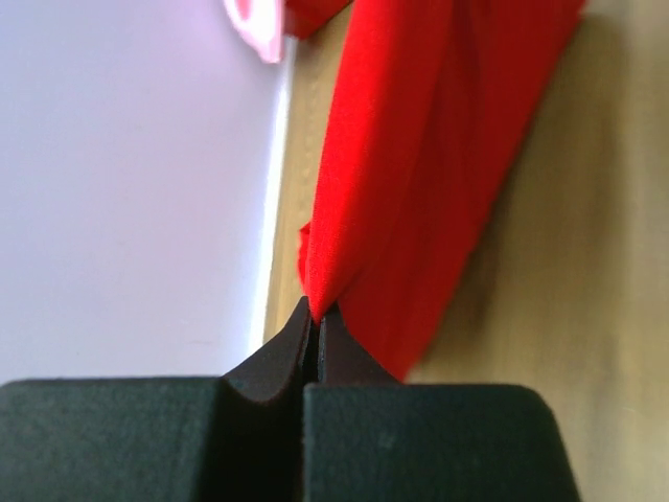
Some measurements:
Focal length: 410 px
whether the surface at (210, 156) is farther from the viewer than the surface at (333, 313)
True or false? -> true
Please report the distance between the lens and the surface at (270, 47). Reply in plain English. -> Roughly 46.4 cm.
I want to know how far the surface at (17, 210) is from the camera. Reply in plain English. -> That's 39.7 cm.
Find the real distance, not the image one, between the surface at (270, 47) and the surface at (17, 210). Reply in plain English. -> Estimated: 31.4 cm.
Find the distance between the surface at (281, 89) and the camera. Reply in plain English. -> It's 56.3 cm away.
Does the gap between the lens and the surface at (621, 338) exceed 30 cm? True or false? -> false
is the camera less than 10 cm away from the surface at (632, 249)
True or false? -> false
